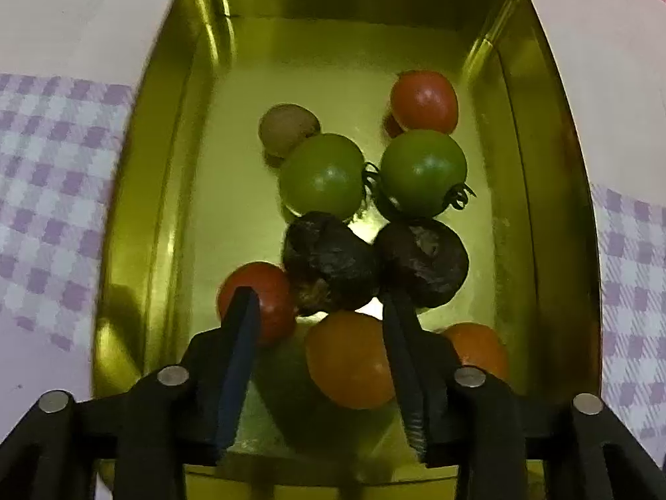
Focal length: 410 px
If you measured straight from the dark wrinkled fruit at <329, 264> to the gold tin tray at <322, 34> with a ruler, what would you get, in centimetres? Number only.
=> 13.5
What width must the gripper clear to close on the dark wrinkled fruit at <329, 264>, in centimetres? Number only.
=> 3.2
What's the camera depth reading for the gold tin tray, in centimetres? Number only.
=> 21.1
